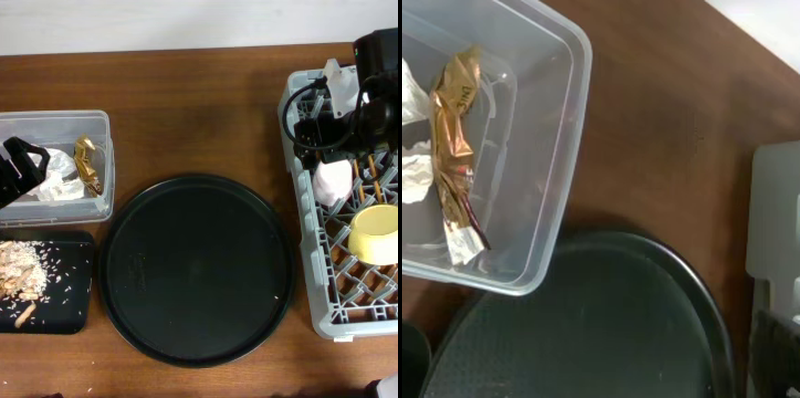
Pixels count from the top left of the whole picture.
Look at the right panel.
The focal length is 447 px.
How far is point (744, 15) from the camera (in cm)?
57.8
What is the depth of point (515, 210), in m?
0.322
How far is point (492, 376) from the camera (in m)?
0.354
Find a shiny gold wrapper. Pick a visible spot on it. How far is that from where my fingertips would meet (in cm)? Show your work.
Where the fingertips would meet: at (531, 337), depth: about 9.5 cm
Shiny gold wrapper: at (456, 137), depth: about 32.7 cm
Forward = object depth - fingertip depth = 32.7 - 9.5 = 23.2 cm
Right of the fingertips: about -5.8 cm
Down from the fingertips: about -6.4 cm
Total distance = sqrt(forward^2 + right^2 + down^2) = sqrt(23.2^2 + (-5.8)^2 + (-6.4)^2) = 24.8 cm
